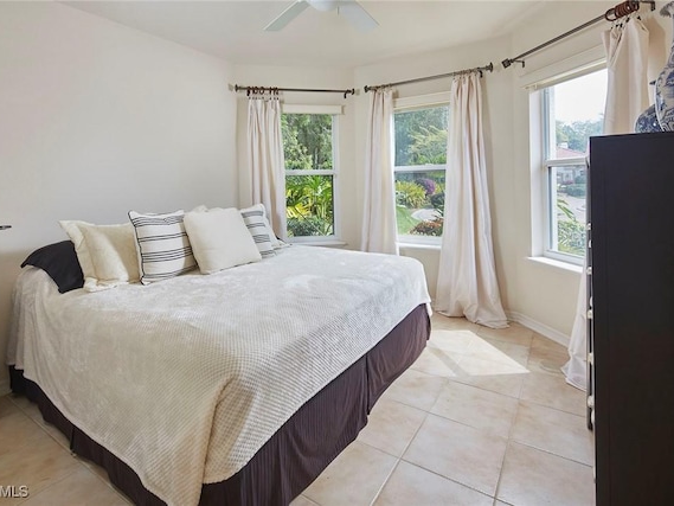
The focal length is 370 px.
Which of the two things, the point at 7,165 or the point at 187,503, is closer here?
the point at 187,503

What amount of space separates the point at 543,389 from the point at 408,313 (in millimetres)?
875

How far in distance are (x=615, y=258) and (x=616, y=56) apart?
1.83 m

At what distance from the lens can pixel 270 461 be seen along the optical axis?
125 cm

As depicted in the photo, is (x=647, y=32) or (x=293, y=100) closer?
(x=647, y=32)

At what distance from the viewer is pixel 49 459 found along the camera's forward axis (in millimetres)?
1635

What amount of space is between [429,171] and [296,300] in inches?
100

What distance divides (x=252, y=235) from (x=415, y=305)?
1.33 meters

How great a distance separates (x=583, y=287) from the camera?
2.13 metres

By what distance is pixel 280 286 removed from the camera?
6.34 ft

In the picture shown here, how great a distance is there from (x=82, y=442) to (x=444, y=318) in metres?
2.85

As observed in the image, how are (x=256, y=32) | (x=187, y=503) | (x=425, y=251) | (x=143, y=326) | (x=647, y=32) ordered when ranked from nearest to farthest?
(x=187, y=503), (x=143, y=326), (x=647, y=32), (x=256, y=32), (x=425, y=251)

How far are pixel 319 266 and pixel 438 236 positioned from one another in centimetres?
181

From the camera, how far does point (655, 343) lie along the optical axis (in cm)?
87

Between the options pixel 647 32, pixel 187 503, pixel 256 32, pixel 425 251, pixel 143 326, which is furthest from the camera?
pixel 425 251

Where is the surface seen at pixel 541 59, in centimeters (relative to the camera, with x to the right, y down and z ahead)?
(152, -144, 278)

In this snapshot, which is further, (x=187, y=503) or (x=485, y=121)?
(x=485, y=121)

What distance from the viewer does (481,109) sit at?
3.27 metres

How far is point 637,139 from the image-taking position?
885mm

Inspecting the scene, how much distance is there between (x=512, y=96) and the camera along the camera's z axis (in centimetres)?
314

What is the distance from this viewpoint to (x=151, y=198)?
116 inches

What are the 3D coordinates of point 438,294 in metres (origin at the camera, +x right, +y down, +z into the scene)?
(0.99, 0.40, 3.60)

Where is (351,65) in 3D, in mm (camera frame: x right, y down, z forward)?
(144, -1943, 3803)
